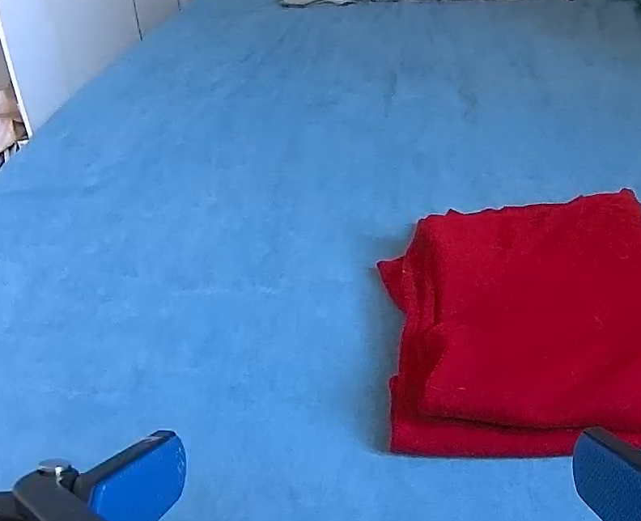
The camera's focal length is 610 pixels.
(1) Of the spot at (296, 16) and the spot at (469, 62), which one is farther from the camera?
Solution: The spot at (296, 16) sits farther back.
(2) Of the spot at (63, 3) and the spot at (528, 419), which one is farther from the camera?
Solution: The spot at (63, 3) sits farther back.
(3) Of the spot at (332, 77) and the spot at (473, 444), which one is farther from the camera?
Solution: The spot at (332, 77) sits farther back.
